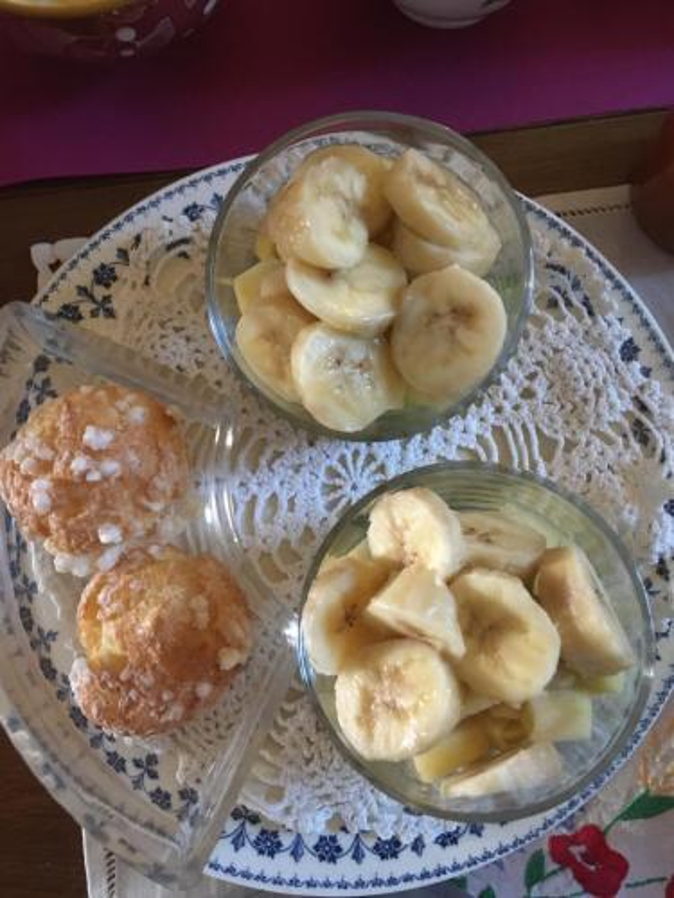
Estimate the camera's range to the glass bowl of banana slices at (475, 642). Report lengths in cm.
Answer:
41.0
Work out how far the point at (475, 49) is from the camera's viewpoint. Report lengths in cm.
Answer:
50.1
Say which is nearer to the lens: the glass bowl rim at (642, 685) or the point at (615, 255).
Answer:
glass bowl rim at (642, 685)
Estimate the real-world distance between the glass bowl at (558, 530) and the glass bowl rim at (642, 685). Report lengths in cm.
Answer:
4.8
How far off is the glass bowl at (558, 530) from whoever took this picture? Report lengths in cm.
Answer:
44.5
